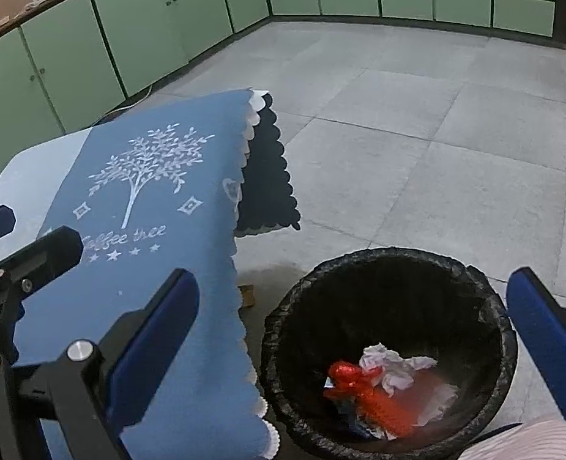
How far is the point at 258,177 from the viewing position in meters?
0.763

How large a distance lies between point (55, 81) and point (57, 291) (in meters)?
1.668

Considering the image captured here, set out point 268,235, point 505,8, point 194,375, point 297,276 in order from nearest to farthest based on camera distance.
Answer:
point 194,375 → point 297,276 → point 268,235 → point 505,8

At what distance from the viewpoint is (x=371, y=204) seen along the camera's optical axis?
1057 millimetres

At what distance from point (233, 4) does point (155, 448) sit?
2592mm

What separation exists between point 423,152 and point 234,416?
42.95 inches

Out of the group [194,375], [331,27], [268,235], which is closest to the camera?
[194,375]

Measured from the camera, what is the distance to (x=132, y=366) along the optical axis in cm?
8.3

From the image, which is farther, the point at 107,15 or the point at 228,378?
the point at 107,15

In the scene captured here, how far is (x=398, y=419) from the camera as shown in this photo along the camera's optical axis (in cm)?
54.6

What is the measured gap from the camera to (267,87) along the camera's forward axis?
5.646 ft

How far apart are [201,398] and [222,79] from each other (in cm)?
193.3

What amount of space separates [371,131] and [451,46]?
0.901 meters

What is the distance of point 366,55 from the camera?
1.761 metres

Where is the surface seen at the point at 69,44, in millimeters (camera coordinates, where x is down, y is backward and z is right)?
(-853, -1513, -1138)

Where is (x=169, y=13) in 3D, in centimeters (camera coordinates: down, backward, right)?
(-121.9, -187.8, -72.6)

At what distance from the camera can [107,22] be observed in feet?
5.306

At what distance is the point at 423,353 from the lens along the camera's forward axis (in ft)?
2.023

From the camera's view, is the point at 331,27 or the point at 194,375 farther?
the point at 331,27

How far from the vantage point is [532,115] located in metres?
1.144

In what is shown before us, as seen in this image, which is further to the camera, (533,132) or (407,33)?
(407,33)

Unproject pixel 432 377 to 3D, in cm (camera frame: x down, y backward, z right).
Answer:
(27.0, -58.9, 24.8)

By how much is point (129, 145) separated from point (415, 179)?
2.722 ft
